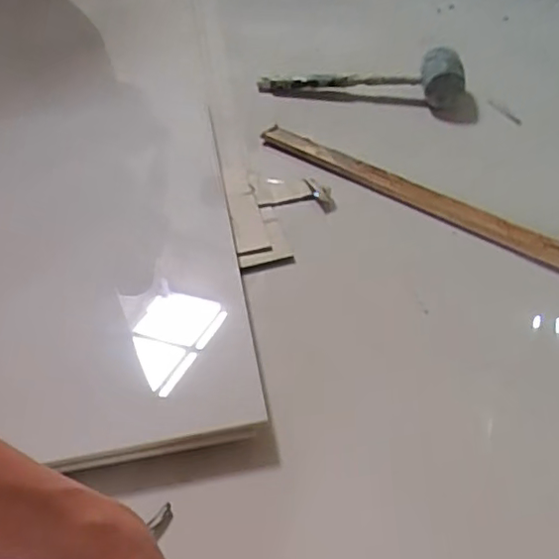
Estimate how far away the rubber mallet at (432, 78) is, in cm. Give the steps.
Edges: (258, 81), (465, 80)
True span ≈ 30.9 cm
Apparent span = √((465 − 258)² + (81 − 80)²) = 207 px
Focal length ≈ 600 px
Depth = focal length × true span / apparent span = 600 × 30.9 / 207 = 89.6 cm
